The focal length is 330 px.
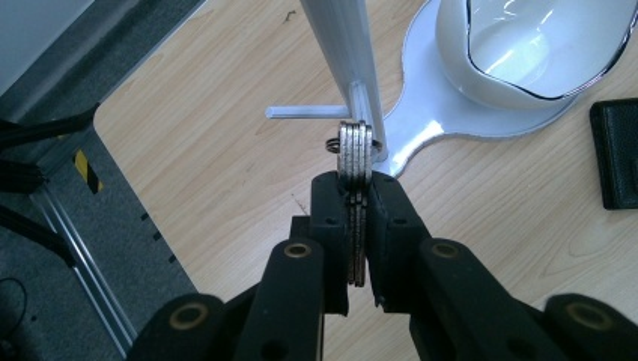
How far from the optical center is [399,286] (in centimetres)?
8.1

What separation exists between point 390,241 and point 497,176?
0.890ft

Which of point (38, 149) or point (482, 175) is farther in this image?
point (38, 149)

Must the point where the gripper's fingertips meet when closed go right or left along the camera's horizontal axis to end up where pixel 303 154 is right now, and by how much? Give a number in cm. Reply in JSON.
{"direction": "left", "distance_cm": 2.7}

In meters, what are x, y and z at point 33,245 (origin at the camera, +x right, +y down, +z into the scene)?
(-1.061, 0.242, 1.204)

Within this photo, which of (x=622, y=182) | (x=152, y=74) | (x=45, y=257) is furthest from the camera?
(x=45, y=257)

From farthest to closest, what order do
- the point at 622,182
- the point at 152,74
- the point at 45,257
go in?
the point at 45,257
the point at 152,74
the point at 622,182

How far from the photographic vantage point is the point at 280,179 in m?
0.351

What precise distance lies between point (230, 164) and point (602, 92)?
369mm

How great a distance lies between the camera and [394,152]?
1.036ft

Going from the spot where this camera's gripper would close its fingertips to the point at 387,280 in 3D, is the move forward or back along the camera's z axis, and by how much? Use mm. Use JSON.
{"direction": "back", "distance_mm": 33}

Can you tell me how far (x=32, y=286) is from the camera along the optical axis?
118.4cm

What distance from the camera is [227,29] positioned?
0.392 meters

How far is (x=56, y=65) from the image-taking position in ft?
3.877

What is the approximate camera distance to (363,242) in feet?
0.331

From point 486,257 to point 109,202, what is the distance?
1.240 m

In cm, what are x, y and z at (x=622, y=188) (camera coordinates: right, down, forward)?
(25.1, 0.7, 26.8)

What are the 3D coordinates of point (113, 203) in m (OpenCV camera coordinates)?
(-0.726, 0.081, 1.145)

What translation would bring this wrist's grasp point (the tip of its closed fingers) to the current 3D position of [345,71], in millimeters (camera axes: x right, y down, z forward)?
(1, -51, 16)

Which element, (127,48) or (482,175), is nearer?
(482,175)

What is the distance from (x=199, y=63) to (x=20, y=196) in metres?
1.335

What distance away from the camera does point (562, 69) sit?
27.2cm

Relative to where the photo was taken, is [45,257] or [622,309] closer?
[622,309]

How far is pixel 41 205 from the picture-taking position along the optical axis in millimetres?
1221

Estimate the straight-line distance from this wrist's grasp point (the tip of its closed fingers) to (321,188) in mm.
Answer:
20

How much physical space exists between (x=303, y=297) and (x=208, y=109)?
36.4cm

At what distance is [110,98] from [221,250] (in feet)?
0.824
